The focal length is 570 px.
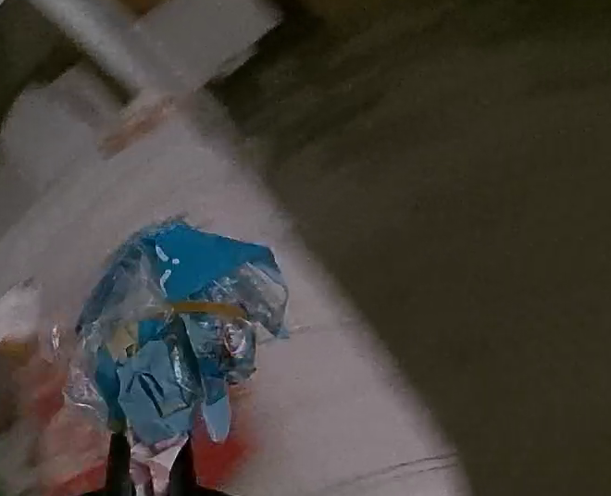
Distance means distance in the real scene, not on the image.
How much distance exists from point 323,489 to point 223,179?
25.7 cm

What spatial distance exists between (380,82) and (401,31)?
0.19m

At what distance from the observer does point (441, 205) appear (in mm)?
906

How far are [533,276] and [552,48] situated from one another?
509mm

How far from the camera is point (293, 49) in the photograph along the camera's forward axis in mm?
1559

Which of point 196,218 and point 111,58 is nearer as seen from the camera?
point 196,218

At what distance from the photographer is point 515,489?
575 millimetres

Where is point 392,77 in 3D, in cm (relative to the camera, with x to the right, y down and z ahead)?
(20.1, -37.0, 120.5)

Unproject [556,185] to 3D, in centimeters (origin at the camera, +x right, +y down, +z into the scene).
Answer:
(38.4, -10.0, 80.0)

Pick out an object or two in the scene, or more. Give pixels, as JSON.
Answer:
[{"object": "blue wrapper", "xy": [175, 337]}]

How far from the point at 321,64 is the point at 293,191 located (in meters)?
0.45

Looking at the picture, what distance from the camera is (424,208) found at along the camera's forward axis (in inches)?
36.27

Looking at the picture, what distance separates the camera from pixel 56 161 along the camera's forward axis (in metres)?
1.33

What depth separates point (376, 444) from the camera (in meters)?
0.21

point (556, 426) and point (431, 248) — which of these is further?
point (431, 248)

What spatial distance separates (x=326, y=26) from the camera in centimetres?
139.8

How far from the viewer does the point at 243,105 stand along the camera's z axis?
1.51m

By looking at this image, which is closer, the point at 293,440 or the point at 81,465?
the point at 293,440
